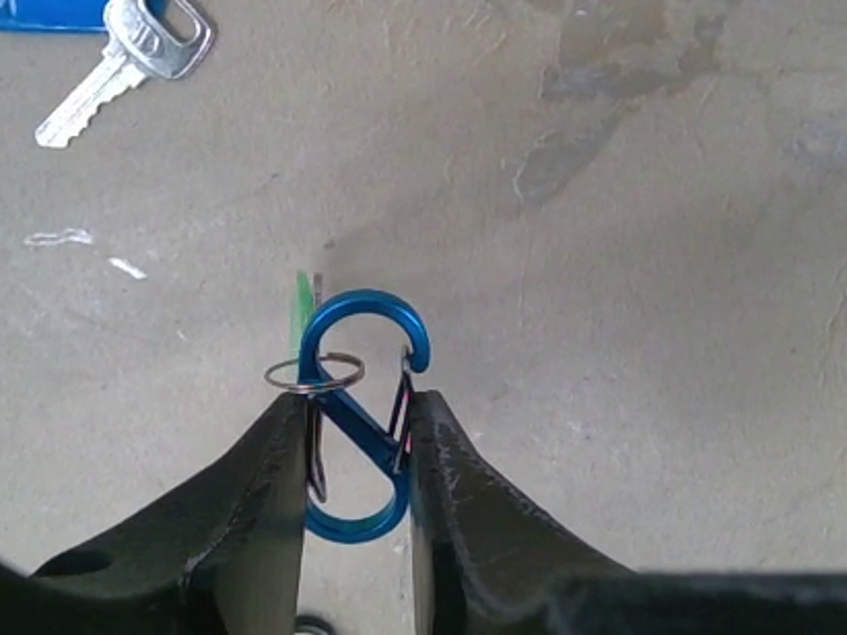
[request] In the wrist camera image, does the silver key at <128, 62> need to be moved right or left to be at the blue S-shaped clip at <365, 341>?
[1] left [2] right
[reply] 2
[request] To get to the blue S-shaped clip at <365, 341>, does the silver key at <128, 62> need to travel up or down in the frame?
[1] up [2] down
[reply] 2
